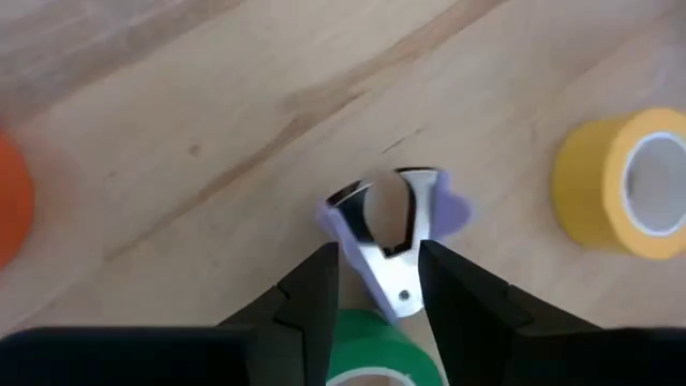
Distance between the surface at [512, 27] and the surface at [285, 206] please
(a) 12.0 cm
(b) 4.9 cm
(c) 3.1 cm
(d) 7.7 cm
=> a
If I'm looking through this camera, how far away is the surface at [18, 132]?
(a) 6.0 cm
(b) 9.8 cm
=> b
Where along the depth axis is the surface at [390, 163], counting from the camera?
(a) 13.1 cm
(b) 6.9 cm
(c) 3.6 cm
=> a
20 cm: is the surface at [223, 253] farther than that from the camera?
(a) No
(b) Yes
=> a
